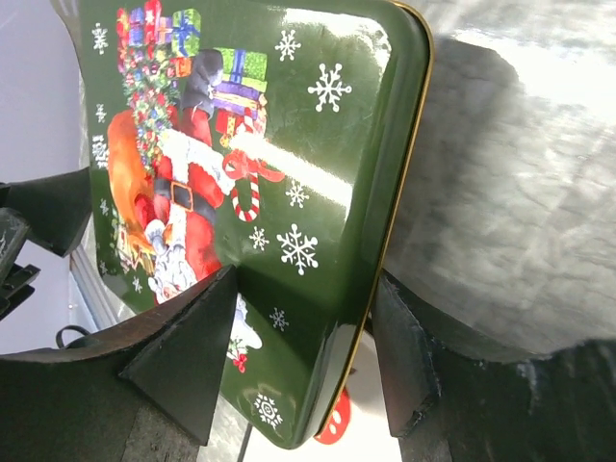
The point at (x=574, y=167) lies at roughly 11 centimetres from the camera.
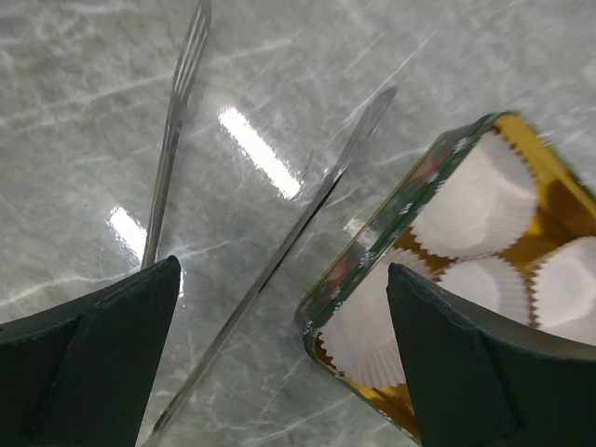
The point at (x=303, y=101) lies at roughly 23 centimetres from the camera.
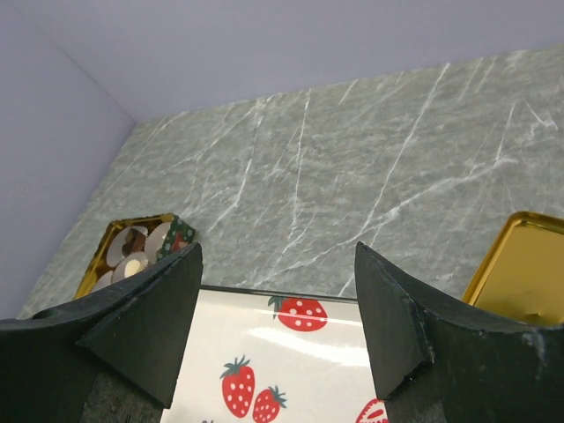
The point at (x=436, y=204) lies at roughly 42 centimetres from the camera.
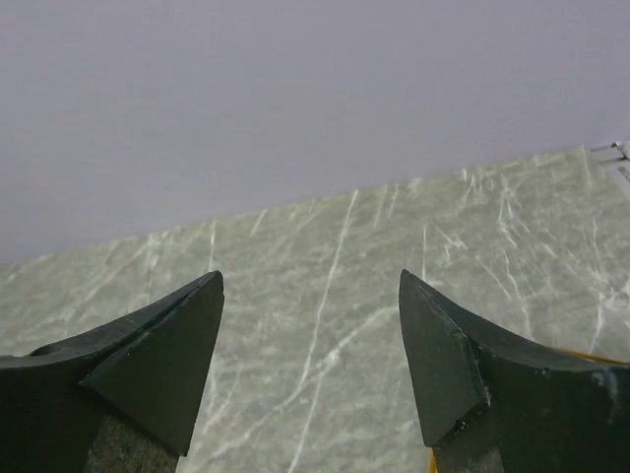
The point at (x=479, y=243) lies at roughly 47 centimetres from the camera.
